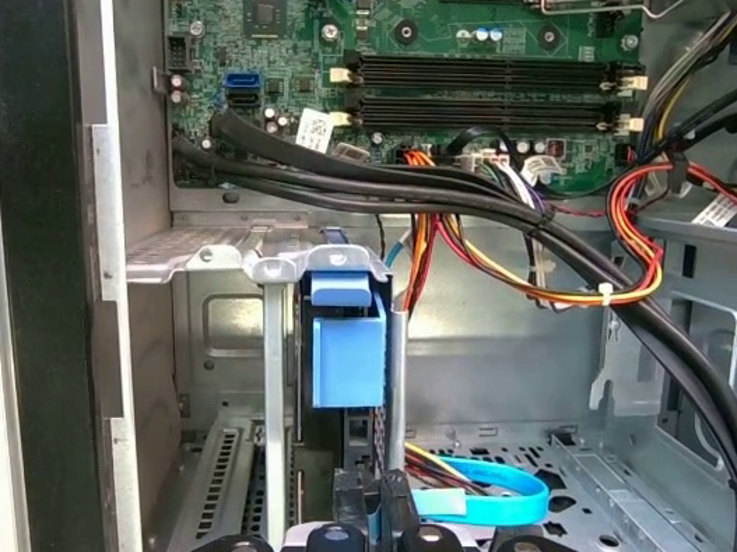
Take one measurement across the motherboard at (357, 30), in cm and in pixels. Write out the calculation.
True size ~ 24.0 cm
Endpoints: (167, 7), (636, 66)
Size in pixels = sqrt((636 - 167)**2 + (66 - 7)**2) = 473 px
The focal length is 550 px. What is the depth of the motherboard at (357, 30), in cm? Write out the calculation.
Depth = focal length * true size / size in pixels = 550 * 24.0 / 473 = 27.9 cm
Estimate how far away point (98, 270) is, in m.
0.140
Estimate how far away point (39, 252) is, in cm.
13.3
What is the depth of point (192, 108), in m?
0.279
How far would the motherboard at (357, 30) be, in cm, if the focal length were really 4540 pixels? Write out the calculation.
Depth = focal length * true size / size in pixels = 4540 * 24.0 / 473 = 230.4 cm
